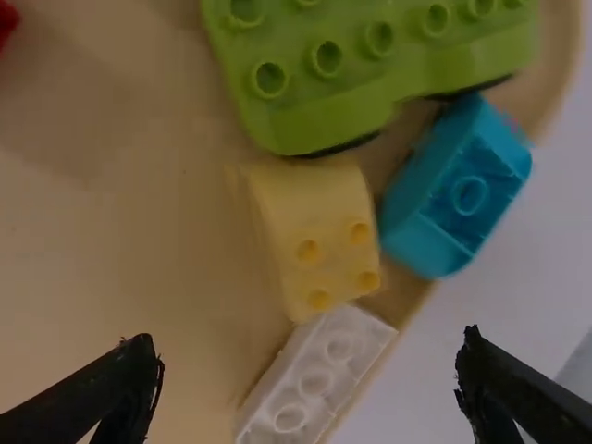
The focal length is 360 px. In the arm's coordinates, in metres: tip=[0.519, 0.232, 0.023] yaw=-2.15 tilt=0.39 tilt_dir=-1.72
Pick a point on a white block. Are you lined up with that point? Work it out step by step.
White block: at (318, 376)
Spot straight below the gripper: (283, 319)
Error right in the picture ≈ 0.014 m
Error up in the picture ≈ -0.029 m
Picture right, in the arm's axes = (cos(yaw), sin(yaw)) = (cos(-2.15), sin(-2.15)) = (-0.547, -0.837)
Picture up, in the arm's axes = (-sin(yaw), cos(yaw)) = (0.837, -0.547)
Move = error right × picture right + error up × picture up = 0.014 × (-0.547, -0.837) + (-0.029) × (0.837, -0.547) = (-0.032, 0.004) m
Goal = tip + move = (0.519, 0.232) + (-0.032, 0.004) = (0.487, 0.236) m
Distance to move = √((-0.032)² + 0.004²) = 0.032 m
Lined up (within 0.02 m)? 0.032 ≥ 0.02, so no
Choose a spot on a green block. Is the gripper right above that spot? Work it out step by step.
Green block: at (314, 74)
Spot straight below the gripper: (283, 319)
Error right in the picture ≈ 0.008 m
Error up in the picture ≈ 0.071 m
Picture right, in the arm's axes = (cos(yaw), sin(yaw)) = (cos(-2.15), sin(-2.15)) = (-0.547, -0.837)
Picture up, in the arm's axes = (-sin(yaw), cos(yaw)) = (0.837, -0.547)
Move = error right × picture right + error up × picture up = 0.008 × (-0.547, -0.837) + 0.071 × (0.837, -0.547) = (0.055, -0.046) m
Goal = tip + move = (0.519, 0.232) + (0.055, -0.046) = (0.574, 0.186) m
Distance to move = √(0.055² + (-0.046)²) = 0.072 m
Lined up (within 0.02 m)? 0.072 ≥ 0.02, so no
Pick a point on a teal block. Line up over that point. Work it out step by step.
Teal block: at (457, 185)
Spot straight below the gripper: (283, 319)
Error right in the picture ≈ 0.057 m
Error up in the picture ≈ 0.039 m
Picture right, in the arm's axes = (cos(yaw), sin(yaw)) = (cos(-2.15), sin(-2.15)) = (-0.547, -0.837)
Picture up, in the arm's axes = (-sin(yaw), cos(yaw)) = (0.837, -0.547)
Move = error right × picture right + error up × picture up = 0.057 × (-0.547, -0.837) + 0.039 × (0.837, -0.547) = (0.001, -0.069) m
Goal = tip + move = (0.519, 0.232) + (0.001, -0.069) = (0.520, 0.163) m
Distance to move = √(0.001² + (-0.069)²) = 0.069 m
Lined up before moving (within 0.02 m)? 0.069 ≥ 0.02, so no
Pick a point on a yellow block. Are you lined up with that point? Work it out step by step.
Yellow block: at (325, 244)
Spot straight below the gripper: (283, 319)
Error right in the picture ≈ 0.012 m
Error up in the picture ≈ 0.024 m
Picture right, in the arm's axes = (cos(yaw), sin(yaw)) = (cos(-2.15), sin(-2.15)) = (-0.547, -0.837)
Picture up, in the arm's axes = (-sin(yaw), cos(yaw)) = (0.837, -0.547)
Move = error right × picture right + error up × picture up = 0.012 × (-0.547, -0.837) + 0.024 × (0.837, -0.547) = (0.014, -0.023) m
Goal = tip + move = (0.519, 0.232) + (0.014, -0.023) = (0.533, 0.209) m
Distance to move = √(0.014² + (-0.023)²) = 0.027 m
Lined up (within 0.02 m)? 0.027 ≥ 0.02, so no
